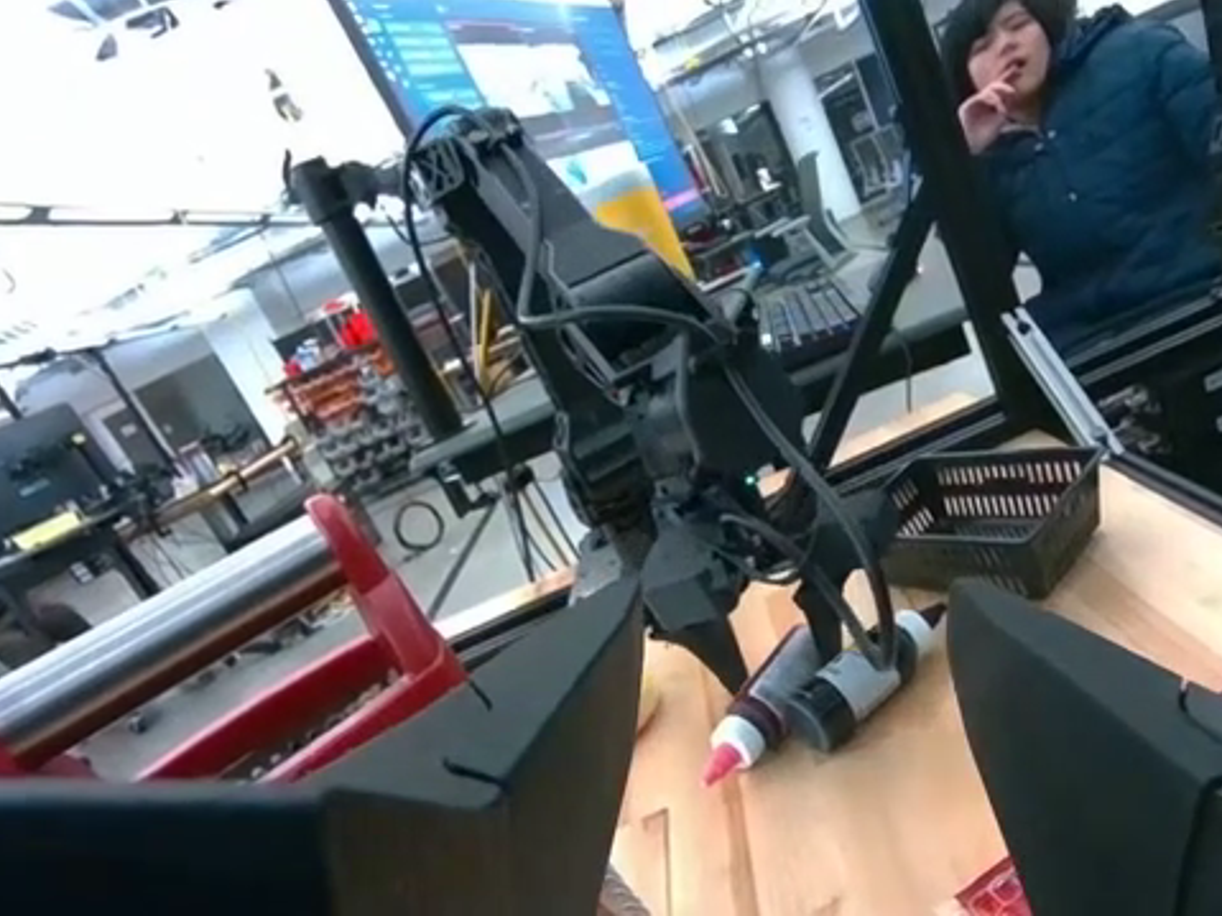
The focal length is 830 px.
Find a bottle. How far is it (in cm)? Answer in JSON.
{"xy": [853, 687], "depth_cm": 45.0}
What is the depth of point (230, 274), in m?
4.477
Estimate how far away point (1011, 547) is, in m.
0.480
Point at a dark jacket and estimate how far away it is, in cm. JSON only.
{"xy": [1103, 184], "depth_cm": 135.7}
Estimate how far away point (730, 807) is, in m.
0.440
